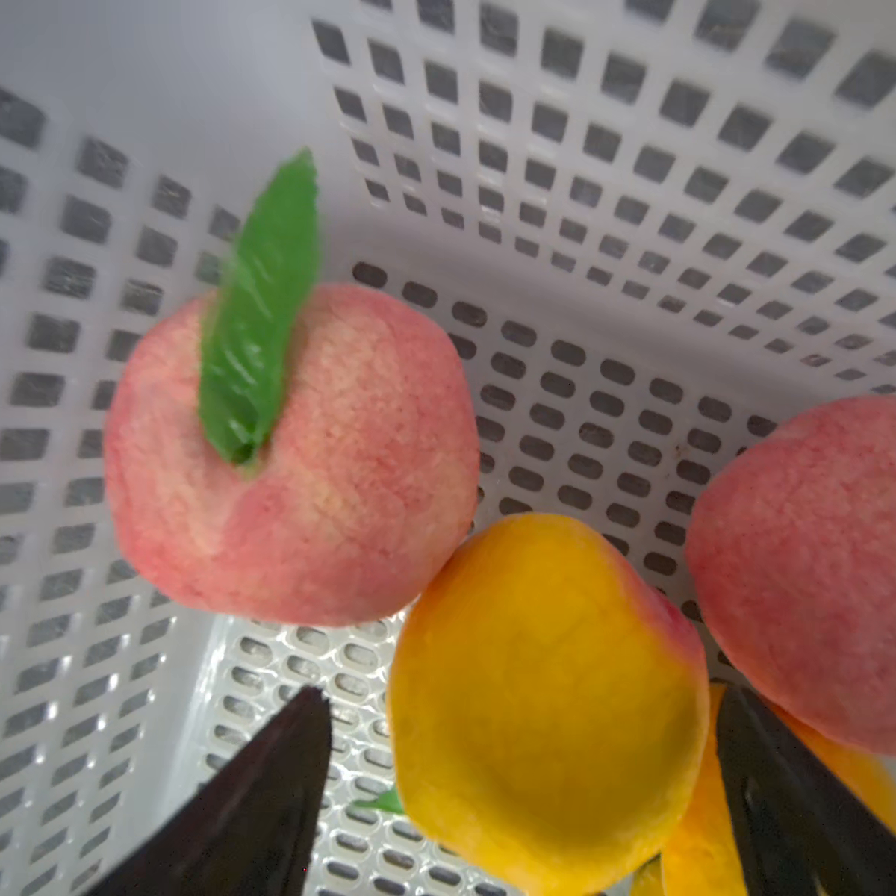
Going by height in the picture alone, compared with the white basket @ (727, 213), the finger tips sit lower.
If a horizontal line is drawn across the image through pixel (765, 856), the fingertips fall above it.
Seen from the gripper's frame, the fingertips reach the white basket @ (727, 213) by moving 2 inches to the right, 3 inches up and 2 inches forward.
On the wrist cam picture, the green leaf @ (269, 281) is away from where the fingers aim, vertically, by 3 inches up.
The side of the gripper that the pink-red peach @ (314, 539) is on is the left.
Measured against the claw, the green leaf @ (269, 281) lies left.
